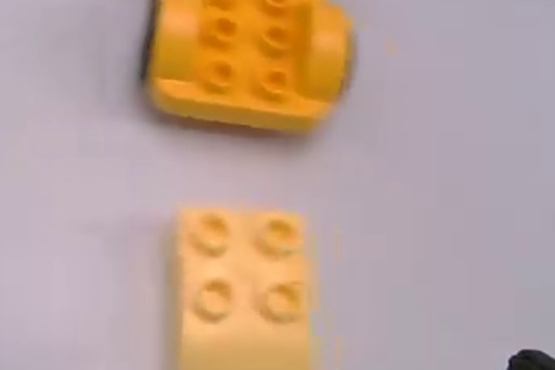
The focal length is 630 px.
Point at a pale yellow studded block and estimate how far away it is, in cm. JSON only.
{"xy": [243, 314], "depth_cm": 14.3}
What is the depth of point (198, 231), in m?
0.15
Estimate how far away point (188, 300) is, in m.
0.14
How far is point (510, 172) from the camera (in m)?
0.20
